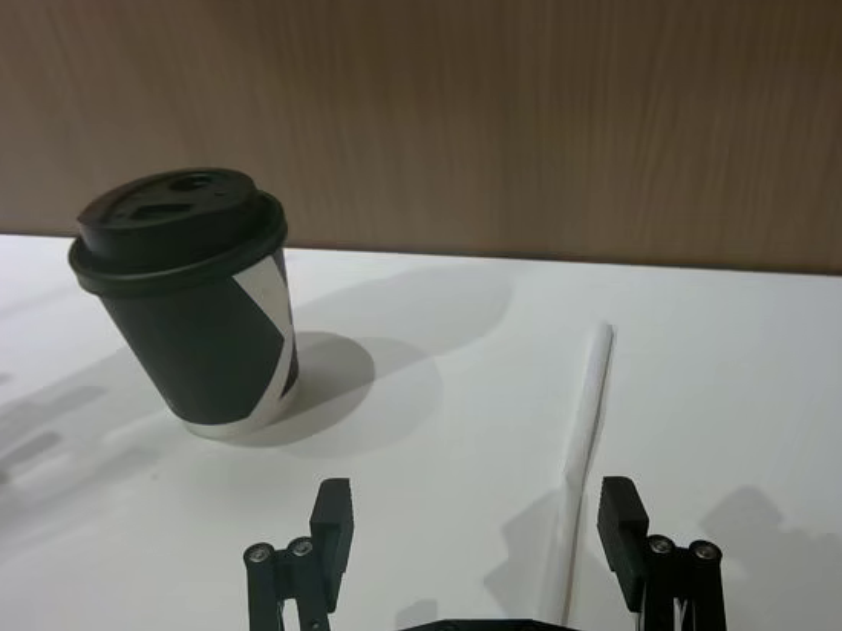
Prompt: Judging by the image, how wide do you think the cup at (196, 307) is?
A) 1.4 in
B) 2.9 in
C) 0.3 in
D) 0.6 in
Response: B)

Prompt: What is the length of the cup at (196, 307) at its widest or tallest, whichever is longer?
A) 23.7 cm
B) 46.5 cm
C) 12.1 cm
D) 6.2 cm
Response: C)

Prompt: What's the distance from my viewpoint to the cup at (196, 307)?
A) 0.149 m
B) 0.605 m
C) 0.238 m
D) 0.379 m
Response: C)

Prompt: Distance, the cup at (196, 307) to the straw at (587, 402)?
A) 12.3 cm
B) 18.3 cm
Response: B)

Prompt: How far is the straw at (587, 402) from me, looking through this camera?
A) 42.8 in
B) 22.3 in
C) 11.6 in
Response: C)

